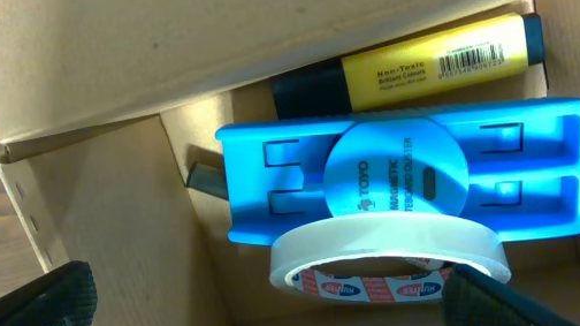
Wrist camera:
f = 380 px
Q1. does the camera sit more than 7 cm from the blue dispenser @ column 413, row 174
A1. yes

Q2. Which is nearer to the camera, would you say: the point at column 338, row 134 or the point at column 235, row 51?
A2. the point at column 235, row 51

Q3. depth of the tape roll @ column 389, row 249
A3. 11.7 cm

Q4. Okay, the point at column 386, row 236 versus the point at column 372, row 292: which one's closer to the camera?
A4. the point at column 386, row 236

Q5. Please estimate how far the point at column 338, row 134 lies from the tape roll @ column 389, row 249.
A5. 5.0 cm

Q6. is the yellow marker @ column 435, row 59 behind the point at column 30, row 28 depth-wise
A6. yes

